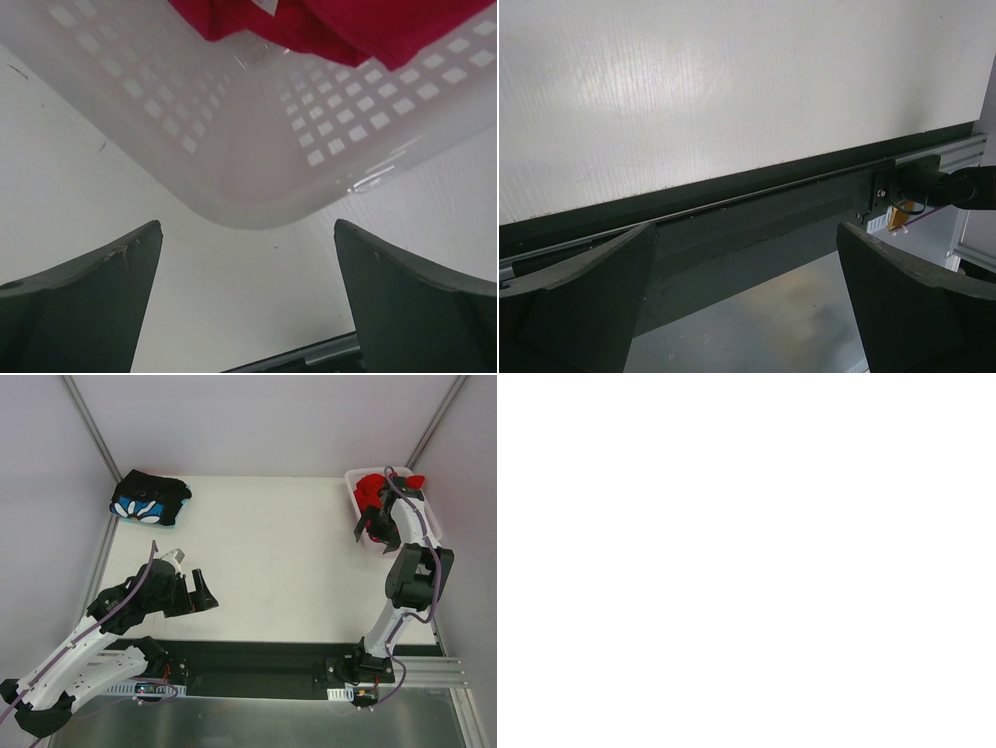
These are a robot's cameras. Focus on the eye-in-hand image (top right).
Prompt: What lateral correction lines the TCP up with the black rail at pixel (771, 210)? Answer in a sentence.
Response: I need to move sideways to line up with the black rail at pixel (771, 210), and the move is 2.9 centimeters to the right.

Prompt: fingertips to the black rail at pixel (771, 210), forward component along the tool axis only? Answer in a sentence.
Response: Along the gripper's pointing direction, the black rail at pixel (771, 210) lies ahead of the fingertips by 15.2 centimeters.

